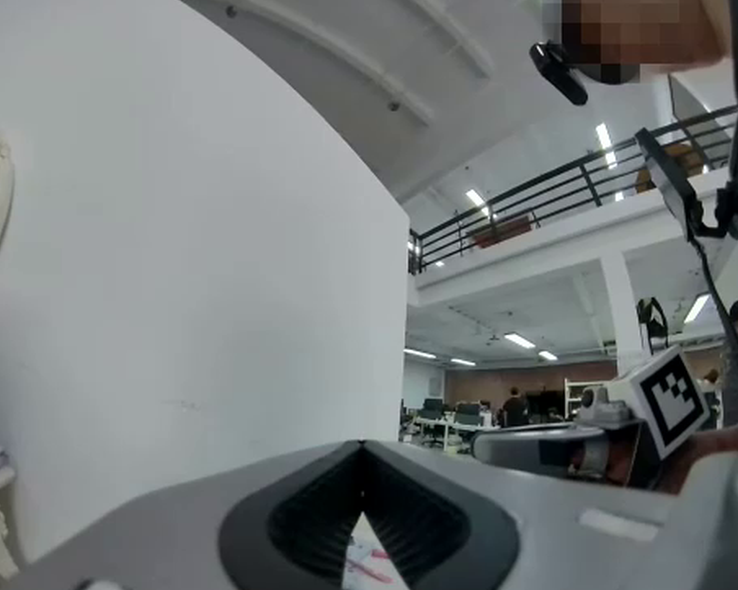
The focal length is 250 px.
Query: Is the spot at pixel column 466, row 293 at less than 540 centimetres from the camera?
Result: Yes
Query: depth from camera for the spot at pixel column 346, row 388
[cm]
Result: Approximately 83.8 centimetres
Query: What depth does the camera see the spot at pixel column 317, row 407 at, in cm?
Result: Approximately 74.7 centimetres
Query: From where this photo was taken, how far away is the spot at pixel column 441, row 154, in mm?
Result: Approximately 4347 millimetres
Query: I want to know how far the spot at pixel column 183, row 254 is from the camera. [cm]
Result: Approximately 61.6 centimetres
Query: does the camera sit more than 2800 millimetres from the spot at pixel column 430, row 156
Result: Yes
